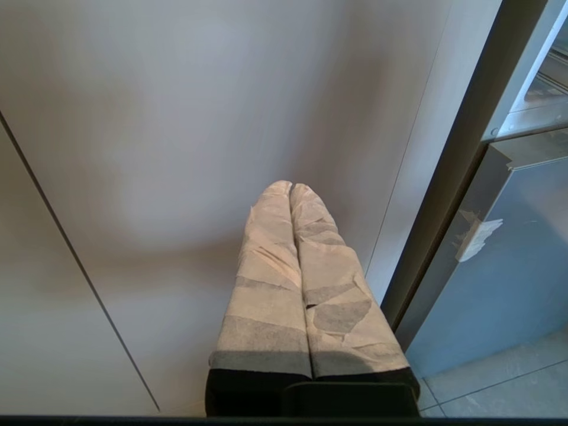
**Question:** The surface at (173, 190) — depth?
**Answer:** 0.441 metres

**Question:** How far into the scene is the pale cabinet door at (173, 118), counting from the camera? Write 'n/a' for anything that's not in the picture.
**Answer:** 0.379 metres

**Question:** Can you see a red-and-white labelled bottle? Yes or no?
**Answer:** no

